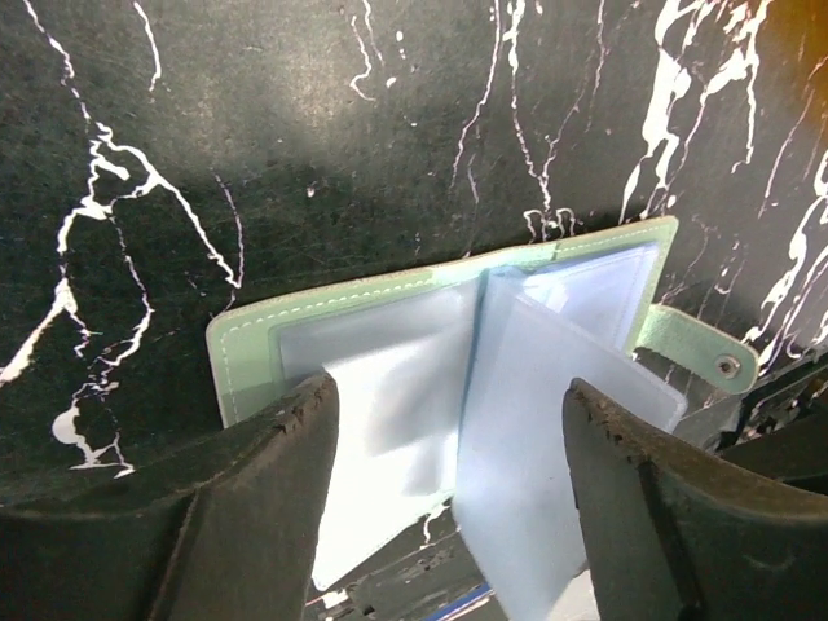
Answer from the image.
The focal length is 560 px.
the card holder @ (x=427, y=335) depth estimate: 164 mm
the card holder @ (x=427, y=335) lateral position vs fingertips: 6 mm to the left
